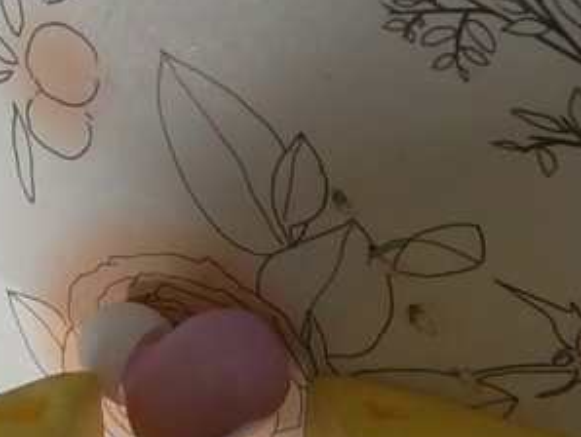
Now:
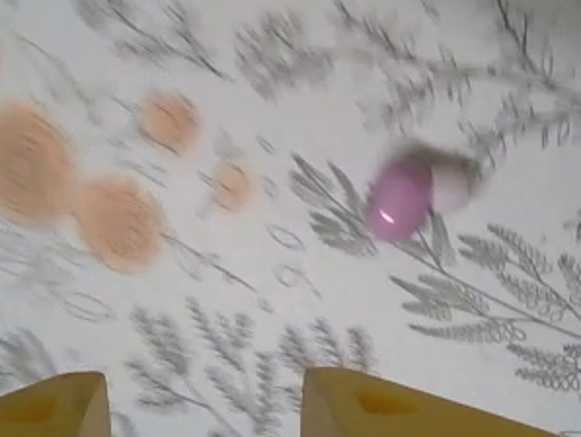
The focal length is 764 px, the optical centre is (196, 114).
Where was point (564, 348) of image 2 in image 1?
out of view
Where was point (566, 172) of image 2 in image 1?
out of view
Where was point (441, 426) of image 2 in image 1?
on the gripper
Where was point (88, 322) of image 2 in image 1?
out of view
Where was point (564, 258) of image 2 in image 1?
out of view
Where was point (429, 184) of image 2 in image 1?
out of view
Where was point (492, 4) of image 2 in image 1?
out of view
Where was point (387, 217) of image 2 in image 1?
out of view
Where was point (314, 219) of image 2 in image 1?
out of view
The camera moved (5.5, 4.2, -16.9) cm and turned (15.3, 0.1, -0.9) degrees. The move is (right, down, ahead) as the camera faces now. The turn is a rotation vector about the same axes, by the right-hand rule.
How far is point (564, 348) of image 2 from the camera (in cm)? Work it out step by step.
Same point in image 1: out of view, so can't triangulate
Depth by eye: about 19.1 cm
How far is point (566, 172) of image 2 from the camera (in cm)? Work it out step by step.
Same point in image 1: out of view, so can't triangulate
Depth by eye: about 18.7 cm
